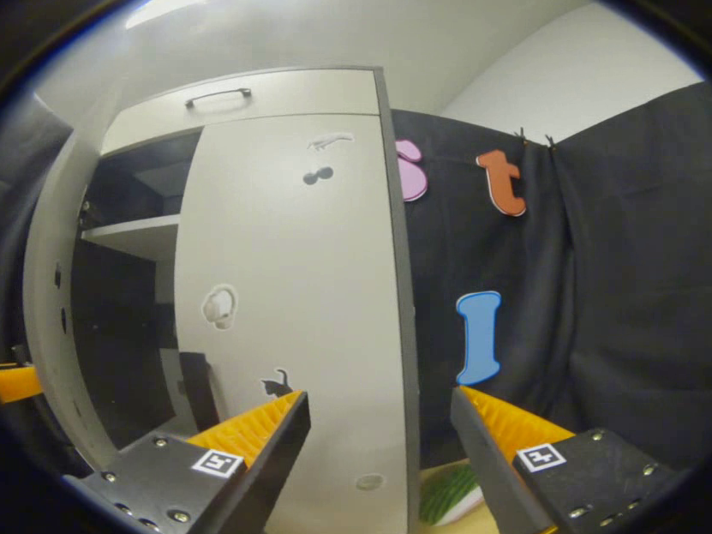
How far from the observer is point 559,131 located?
86.2cm

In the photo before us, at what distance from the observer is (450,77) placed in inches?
57.65

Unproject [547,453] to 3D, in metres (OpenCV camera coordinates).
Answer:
(0.063, 0.071, 0.055)

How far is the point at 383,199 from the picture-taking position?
32.6 centimetres

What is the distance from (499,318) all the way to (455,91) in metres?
1.951

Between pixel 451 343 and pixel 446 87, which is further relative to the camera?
pixel 446 87

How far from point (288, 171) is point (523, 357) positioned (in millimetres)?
906

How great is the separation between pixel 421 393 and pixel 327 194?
0.683 metres

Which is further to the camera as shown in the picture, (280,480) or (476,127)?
(476,127)

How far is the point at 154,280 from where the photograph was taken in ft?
1.800

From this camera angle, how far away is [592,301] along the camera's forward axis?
2.307ft

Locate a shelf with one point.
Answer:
(131, 234)

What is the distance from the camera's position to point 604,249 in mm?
670

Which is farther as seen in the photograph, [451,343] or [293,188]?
[451,343]

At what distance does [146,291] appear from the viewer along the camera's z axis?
1.667 feet

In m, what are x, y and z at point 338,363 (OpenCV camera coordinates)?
(-0.021, 0.120, 0.287)

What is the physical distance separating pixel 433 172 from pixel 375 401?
0.736 m

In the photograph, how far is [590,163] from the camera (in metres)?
0.697
